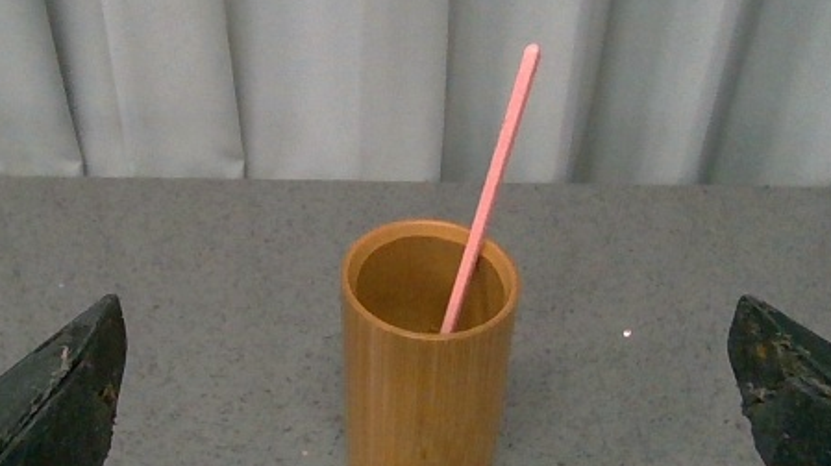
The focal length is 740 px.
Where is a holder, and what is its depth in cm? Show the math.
Position in the image: (426, 396)
Opposite edges: (347, 368), (506, 368)
Apparent size = 506 - 347 = 159 px
True size ~ 7.3 cm
Distance from the camera = focal length * true size / apparent size = 740 * 7.3 / 159 = 34.0 cm
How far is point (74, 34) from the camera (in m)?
0.594
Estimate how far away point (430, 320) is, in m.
0.395
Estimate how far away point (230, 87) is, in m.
0.607
